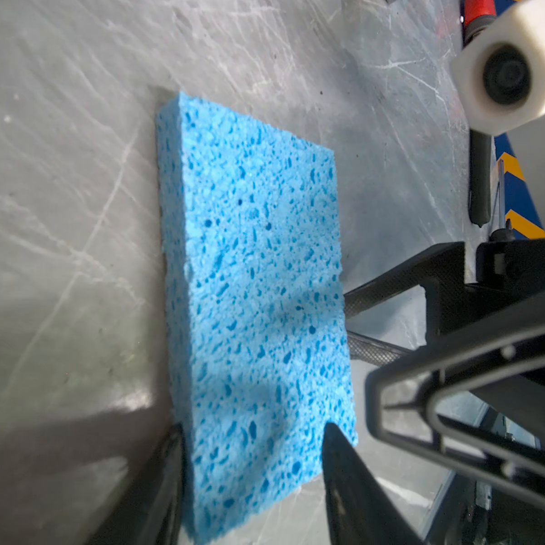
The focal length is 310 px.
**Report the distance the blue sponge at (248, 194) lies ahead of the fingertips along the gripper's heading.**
Measured along the approach axis, the fingertips are short of the blue sponge at (248, 194) by 3.6 cm.

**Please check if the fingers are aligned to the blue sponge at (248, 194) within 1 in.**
No.

